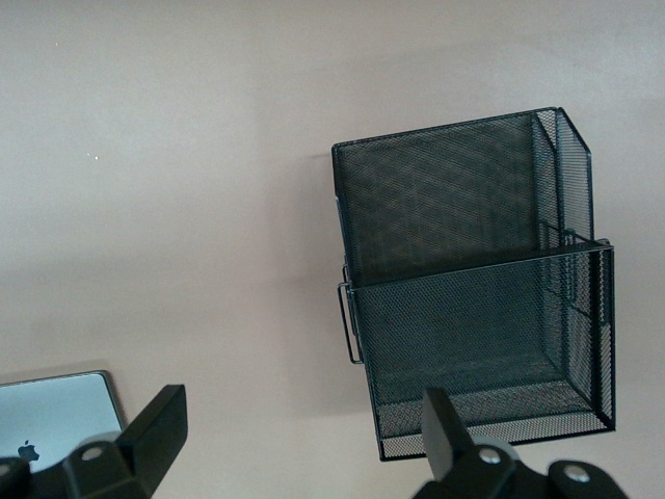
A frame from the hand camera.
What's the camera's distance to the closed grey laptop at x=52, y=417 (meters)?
Depth: 0.590 m.
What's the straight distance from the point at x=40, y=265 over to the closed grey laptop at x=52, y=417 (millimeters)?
roughly 231 mm
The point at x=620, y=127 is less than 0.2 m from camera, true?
no
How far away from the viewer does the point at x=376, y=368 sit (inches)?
22.2 in.
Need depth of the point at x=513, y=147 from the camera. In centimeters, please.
I'd estimate 49.3 cm.
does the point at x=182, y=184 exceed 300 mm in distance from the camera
yes
